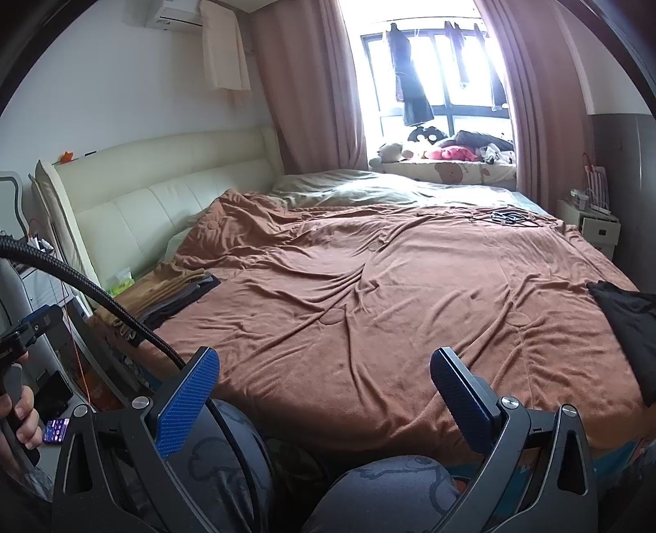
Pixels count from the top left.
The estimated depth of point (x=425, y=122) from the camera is 164.5 centimetres.
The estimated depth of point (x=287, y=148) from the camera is 178.0 centimetres.
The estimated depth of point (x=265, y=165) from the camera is 179.4 centimetres.
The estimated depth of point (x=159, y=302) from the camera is 55.3 centimetres.
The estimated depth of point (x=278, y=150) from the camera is 180.6 centimetres.
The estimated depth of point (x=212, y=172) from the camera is 136.9 centimetres.
